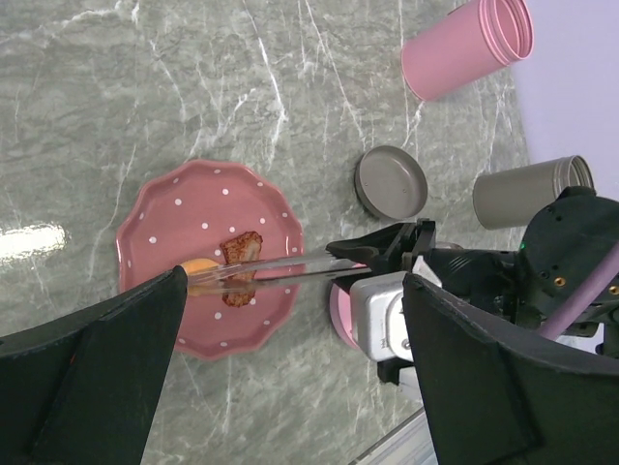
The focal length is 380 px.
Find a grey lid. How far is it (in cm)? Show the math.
Location: (390, 179)
Opposite edges: (391, 146), (391, 218)
Span in the image = 218 - 146 = 72 px
Real span ≈ 10.3 cm
Distance = focal length · real span / span in the image = 380 · 10.3 / 72 = 54.4 cm
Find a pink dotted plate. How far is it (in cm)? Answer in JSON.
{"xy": [196, 207], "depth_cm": 38.0}
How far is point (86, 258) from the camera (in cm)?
32.9
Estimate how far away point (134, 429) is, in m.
0.108
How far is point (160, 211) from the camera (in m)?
0.359
